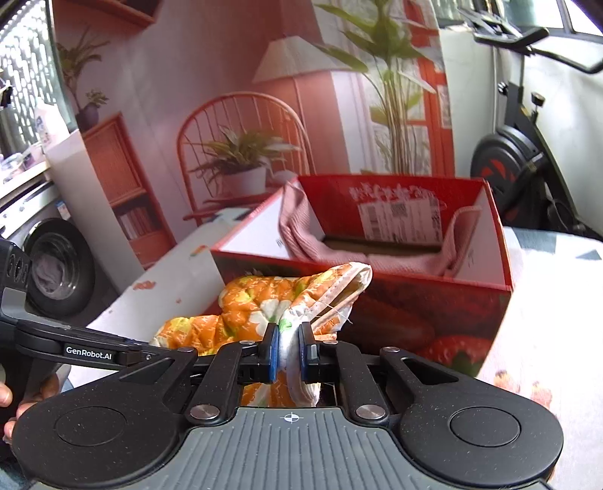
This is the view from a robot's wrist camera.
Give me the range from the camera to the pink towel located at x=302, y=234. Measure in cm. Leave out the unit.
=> 42
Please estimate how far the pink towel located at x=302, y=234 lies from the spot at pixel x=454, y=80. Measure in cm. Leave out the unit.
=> 116
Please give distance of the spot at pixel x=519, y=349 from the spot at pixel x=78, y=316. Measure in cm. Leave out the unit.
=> 162
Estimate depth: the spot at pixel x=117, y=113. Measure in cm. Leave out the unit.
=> 70
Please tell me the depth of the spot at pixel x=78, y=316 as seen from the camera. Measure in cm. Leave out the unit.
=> 113
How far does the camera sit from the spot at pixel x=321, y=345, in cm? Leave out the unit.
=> 10
